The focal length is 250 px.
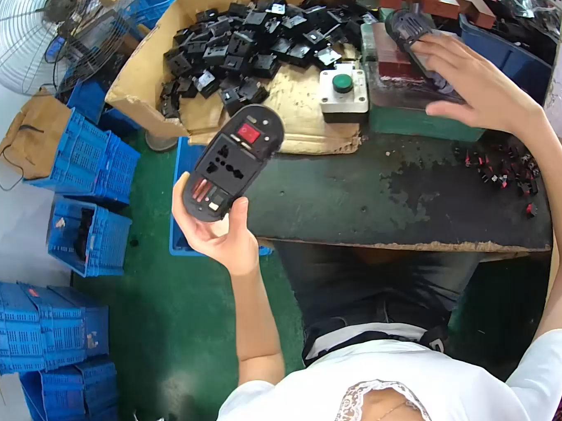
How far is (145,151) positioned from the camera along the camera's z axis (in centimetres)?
138.6

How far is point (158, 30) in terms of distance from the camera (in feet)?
1.253

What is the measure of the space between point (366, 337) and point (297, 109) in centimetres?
38.5

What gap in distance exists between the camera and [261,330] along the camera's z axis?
330 millimetres

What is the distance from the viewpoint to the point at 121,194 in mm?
1242

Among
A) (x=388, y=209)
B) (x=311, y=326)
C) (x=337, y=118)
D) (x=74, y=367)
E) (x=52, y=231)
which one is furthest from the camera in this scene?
(x=52, y=231)

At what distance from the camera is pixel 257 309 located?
31.5cm

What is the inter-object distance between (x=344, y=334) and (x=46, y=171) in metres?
1.299

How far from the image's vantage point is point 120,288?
4.191ft

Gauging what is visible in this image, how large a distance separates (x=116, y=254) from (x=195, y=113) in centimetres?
116.9

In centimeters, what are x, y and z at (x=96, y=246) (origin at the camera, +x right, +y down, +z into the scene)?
(-97.0, 19.6, 107.1)

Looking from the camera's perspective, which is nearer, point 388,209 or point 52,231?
point 388,209

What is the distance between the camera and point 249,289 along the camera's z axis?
0.299 metres

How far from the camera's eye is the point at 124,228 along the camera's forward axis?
1227 millimetres

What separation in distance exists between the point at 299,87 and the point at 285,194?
0.189m

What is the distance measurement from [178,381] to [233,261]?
126.7cm

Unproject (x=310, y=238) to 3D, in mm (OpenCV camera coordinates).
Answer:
(40, 37, 337)

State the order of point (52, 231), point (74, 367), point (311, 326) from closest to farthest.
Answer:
point (311, 326) < point (74, 367) < point (52, 231)

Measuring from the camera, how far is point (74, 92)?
97.4 centimetres

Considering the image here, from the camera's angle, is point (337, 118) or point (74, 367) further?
point (74, 367)

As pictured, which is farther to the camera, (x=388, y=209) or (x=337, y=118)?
(x=337, y=118)

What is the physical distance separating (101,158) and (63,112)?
36.4cm

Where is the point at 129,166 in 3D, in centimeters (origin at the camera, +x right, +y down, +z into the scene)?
(-91.3, -26.6, 131.6)
